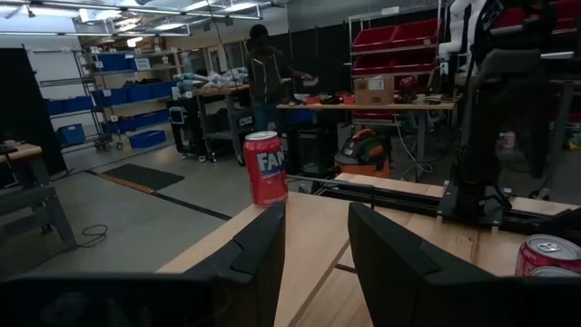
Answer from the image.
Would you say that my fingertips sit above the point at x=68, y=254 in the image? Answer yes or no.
Yes.
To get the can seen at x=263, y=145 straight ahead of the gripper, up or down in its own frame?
Down.
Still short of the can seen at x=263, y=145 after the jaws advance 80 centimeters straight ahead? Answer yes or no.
No.
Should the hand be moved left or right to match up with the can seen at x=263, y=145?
Left.
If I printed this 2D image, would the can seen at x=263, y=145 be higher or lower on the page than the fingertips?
Higher.
